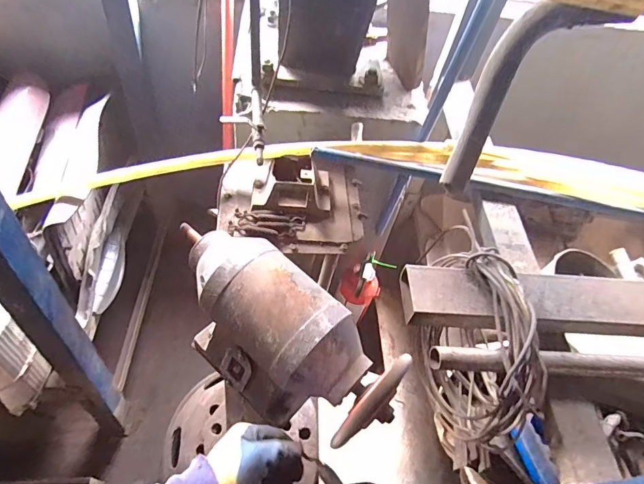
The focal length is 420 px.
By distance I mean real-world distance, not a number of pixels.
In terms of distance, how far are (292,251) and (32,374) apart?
749mm

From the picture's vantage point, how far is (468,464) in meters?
1.01

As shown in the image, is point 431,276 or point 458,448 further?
point 458,448

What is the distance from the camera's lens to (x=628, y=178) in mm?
1084

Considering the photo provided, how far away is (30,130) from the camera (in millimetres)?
1296

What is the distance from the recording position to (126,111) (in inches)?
57.05

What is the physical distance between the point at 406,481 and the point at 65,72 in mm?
1687

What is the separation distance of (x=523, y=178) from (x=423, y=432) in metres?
0.89

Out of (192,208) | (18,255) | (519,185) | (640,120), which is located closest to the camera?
(18,255)

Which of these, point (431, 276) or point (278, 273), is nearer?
point (278, 273)

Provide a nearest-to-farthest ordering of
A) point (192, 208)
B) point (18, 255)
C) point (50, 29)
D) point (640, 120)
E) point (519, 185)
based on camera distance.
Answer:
point (18, 255)
point (519, 185)
point (50, 29)
point (640, 120)
point (192, 208)

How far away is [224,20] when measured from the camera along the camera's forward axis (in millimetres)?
1321

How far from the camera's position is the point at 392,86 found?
1.16 metres

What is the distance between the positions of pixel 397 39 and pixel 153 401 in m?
1.36

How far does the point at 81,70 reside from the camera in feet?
4.42

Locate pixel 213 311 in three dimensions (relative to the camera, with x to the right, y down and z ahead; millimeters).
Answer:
(-133, 85, 503)

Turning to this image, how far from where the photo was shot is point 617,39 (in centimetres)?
135.8

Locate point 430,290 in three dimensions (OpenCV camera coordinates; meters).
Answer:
(0.192, 0.087, 0.761)

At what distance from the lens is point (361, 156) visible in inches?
40.98

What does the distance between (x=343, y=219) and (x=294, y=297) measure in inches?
21.16

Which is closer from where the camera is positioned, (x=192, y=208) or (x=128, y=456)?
(x=128, y=456)

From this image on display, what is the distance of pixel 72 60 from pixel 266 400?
1329 millimetres

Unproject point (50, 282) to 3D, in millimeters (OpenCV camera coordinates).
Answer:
(-557, 83, 826)
